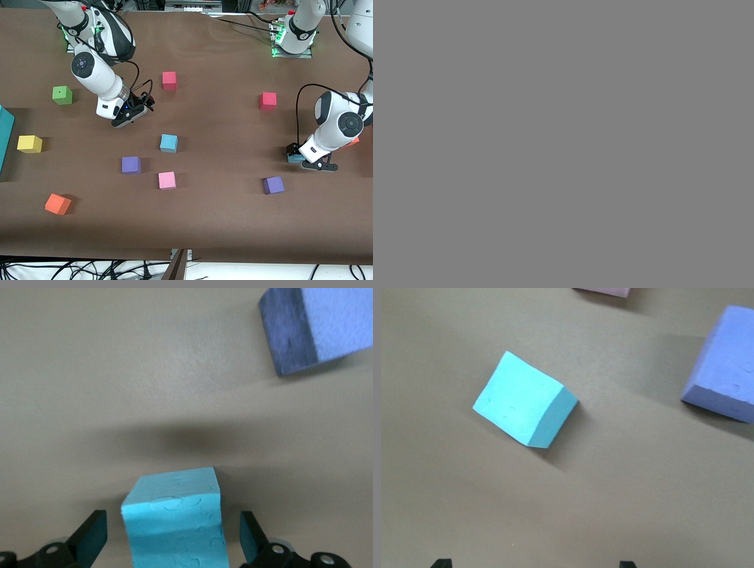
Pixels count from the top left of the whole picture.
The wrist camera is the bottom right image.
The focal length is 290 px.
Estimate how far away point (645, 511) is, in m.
0.278
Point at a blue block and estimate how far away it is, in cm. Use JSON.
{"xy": [525, 400], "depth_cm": 24.6}
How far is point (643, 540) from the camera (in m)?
0.278
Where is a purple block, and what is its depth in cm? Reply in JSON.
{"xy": [743, 365], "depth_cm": 20.0}
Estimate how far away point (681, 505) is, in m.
0.269
